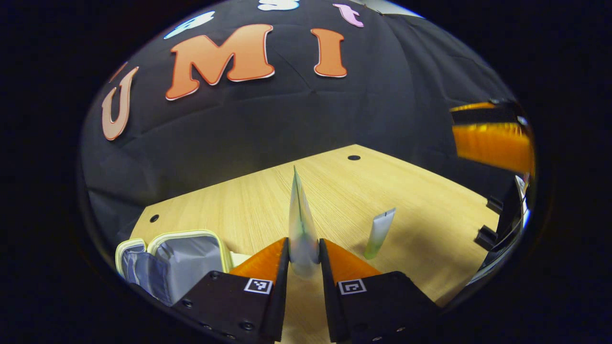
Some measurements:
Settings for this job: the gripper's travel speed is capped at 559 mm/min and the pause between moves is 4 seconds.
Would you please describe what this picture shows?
A fisheye view shows a gripper with orange and black fingers over a light wooden table holding a pouch and a small tube, with a dark backdrop decorated with colourful letters behind it.
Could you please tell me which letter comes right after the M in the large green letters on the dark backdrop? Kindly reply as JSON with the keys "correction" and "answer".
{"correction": "The large letters are orange, not green.", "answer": "I"}
Work out how far the wooden table at column 420, row 191 is from the camera's viewpoint. I need it in cm.
36.4cm.
Camera-to-pixel column 225, row 228 range? I need it in cm.
32.6cm.
whats closer to the camera pixel column 199, row 230 or pixel column 205, row 80
Pixel column 199, row 230.
Estimate the real-world distance between the wooden table at column 420, row 191 and pixel column 234, row 259. I need it in cm.
49.9cm.
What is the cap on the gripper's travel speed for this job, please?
The travel speed is capped at 559 mm/min.
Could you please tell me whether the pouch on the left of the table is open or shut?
The pouch is open.
